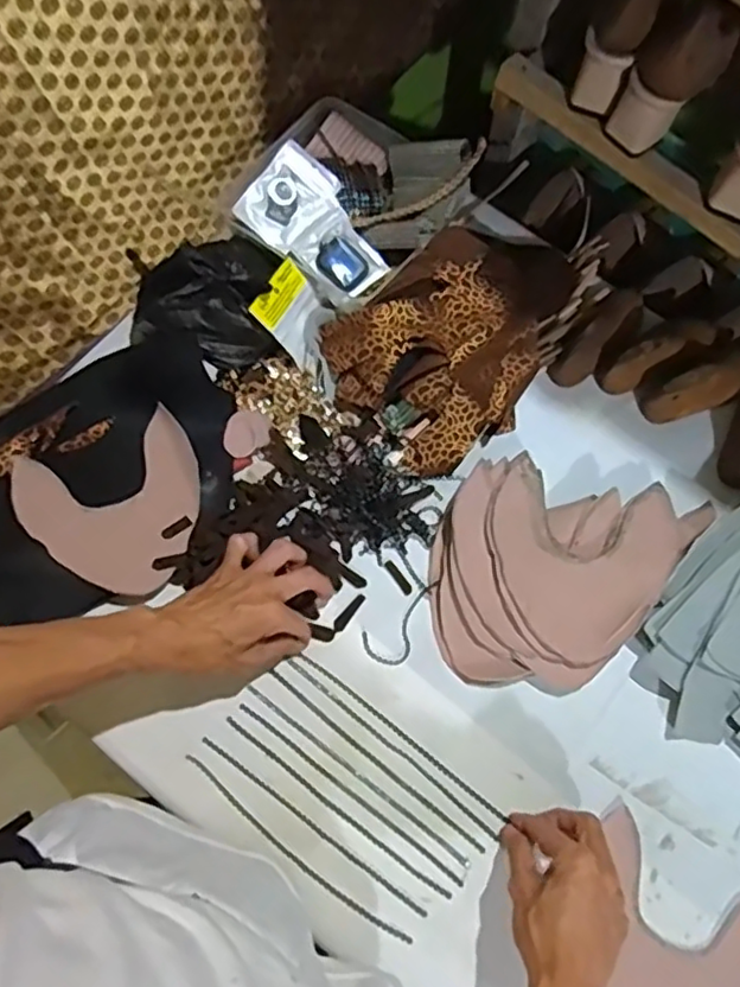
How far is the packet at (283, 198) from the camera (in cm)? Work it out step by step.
Endpoints: (263, 169), (339, 234)
Real size ≈ 10.3 cm
Apparent size = sqrt((339 - 263)^2 + (234 - 169)^2) = 100 px
Focal length ≈ 720 px
Depth = focal length * real size / apparent size = 720 * 10.3 / 100 = 74.2 cm
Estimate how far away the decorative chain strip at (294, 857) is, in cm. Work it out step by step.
Endpoints: (185, 757), (405, 941)
Real size ≈ 23.8 cm
Apparent size = sqrt((405 - 185)^2 + (941 - 757)^2) = 287 px
Depth = focal length * real size / apparent size = 720 * 23.8 / 287 = 59.7 cm
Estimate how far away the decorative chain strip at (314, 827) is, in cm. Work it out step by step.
Endpoints: (203, 738), (424, 916)
Real size ≈ 24.0 cm
Apparent size = sqrt((424 - 203)^2 + (916 - 738)^2) = 284 px
Depth = focal length * real size / apparent size = 720 * 24.0 / 284 = 60.8 cm
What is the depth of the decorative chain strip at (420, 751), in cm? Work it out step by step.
Endpoints: (306, 660), (504, 821)
Real size ≈ 22.7 cm
Apparent size = sqrt((504 - 306)^2 + (821 - 660)^2) = 255 px
Depth = focal length * real size / apparent size = 720 * 22.7 / 255 = 64.1 cm
